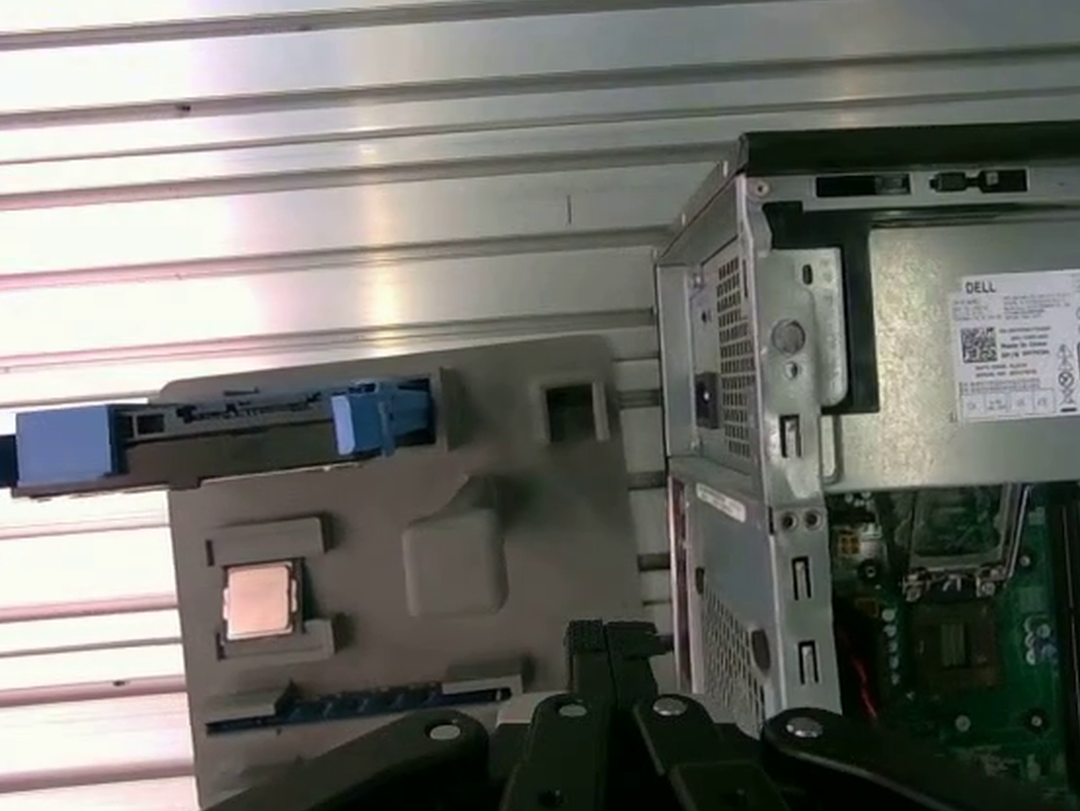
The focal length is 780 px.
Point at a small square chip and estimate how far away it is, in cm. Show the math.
Position in the image: (260, 593)
Opposite edges: (225, 601), (297, 601)
Apparent size = 297 - 225 = 72 px
Physical size ~ 3.3 cm
Depth = focal length * physical size / apparent size = 780 * 3.3 / 72 = 35.8 cm
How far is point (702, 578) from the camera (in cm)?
29.8
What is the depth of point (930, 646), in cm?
35.8
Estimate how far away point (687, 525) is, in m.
0.32
